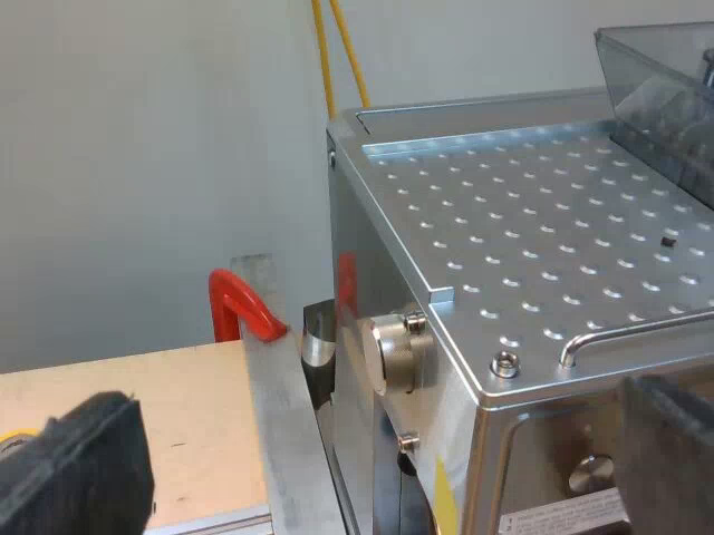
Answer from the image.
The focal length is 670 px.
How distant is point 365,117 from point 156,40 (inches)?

16.3 in.

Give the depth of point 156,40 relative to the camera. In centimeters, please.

72.5 cm.

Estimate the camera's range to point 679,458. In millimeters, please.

97 mm.

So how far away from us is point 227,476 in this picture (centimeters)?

59.7 cm.

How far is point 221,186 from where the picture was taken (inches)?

32.4 in.

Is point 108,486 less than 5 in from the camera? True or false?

True.

